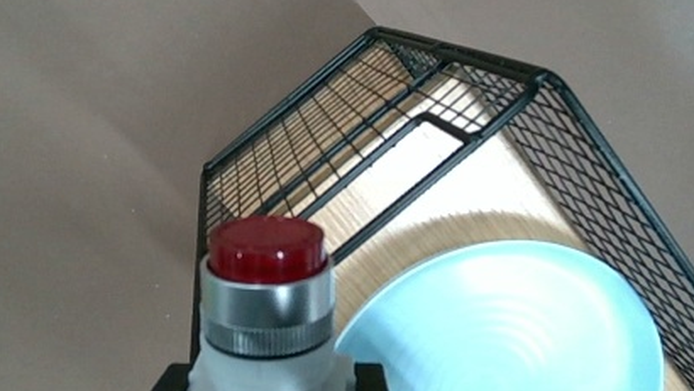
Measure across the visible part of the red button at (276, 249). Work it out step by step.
Physical span ≈ 2.5 cm
Endpoints: (209, 249), (325, 249)
Span in the image = 325 − 209 = 116 px
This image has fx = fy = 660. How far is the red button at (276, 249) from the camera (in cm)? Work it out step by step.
Depth = focal length × physical span ÷ span in the image = 660 × 2.5 ÷ 116 = 14.2 cm
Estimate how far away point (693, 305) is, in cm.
25.8
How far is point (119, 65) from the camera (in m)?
0.432
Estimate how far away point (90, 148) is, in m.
0.444
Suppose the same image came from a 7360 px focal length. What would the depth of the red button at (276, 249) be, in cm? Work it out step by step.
Depth = focal length × physical span ÷ span in the image = 7360 × 2.5 ÷ 116 = 158.6 cm
